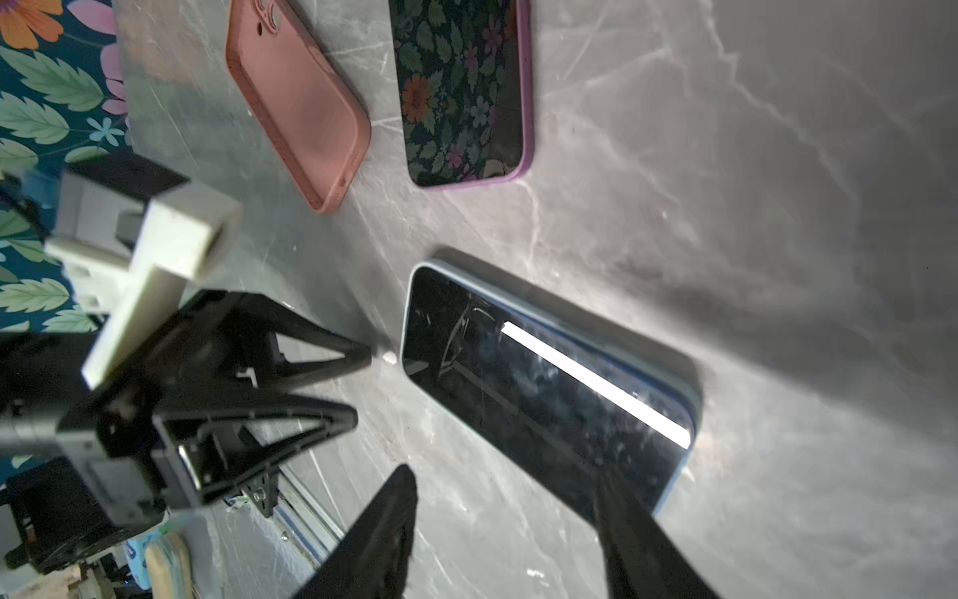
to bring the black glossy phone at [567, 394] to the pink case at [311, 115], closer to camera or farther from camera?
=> Farther
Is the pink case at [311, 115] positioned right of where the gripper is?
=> No
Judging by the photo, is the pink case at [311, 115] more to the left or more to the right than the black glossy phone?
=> Left
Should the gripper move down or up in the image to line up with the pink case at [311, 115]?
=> Up
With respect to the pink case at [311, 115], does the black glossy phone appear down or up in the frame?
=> Down
